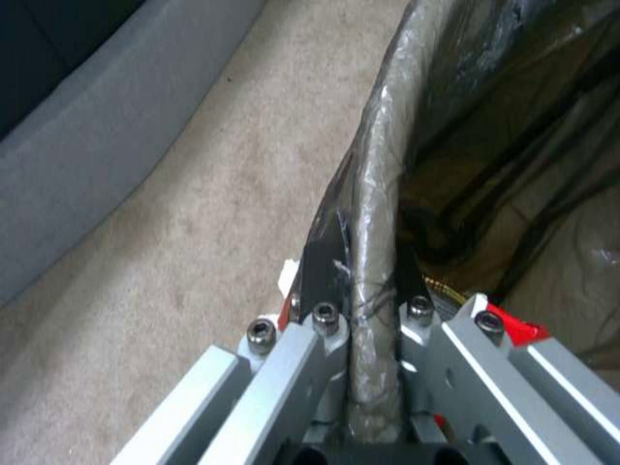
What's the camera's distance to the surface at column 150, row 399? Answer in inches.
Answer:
approx. 19.2 in
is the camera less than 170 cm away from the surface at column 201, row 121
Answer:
yes
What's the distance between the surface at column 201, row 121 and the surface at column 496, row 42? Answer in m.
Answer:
approx. 0.669 m
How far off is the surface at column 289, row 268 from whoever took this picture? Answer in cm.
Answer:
approx. 52.4 cm
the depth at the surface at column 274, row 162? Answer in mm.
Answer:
approx. 640 mm
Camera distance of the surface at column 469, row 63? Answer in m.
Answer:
approx. 0.148 m
